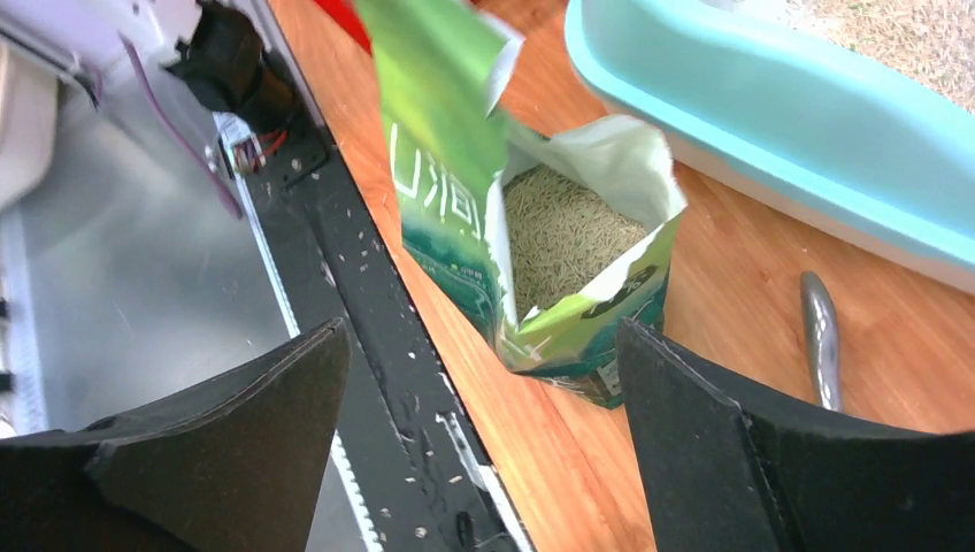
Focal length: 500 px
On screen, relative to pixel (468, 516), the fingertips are higher.
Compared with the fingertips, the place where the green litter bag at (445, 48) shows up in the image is higher.
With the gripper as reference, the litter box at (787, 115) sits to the right.
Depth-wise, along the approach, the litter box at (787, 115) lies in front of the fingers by 16.9 cm.
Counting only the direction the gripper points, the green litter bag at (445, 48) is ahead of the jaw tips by 7.8 cm.
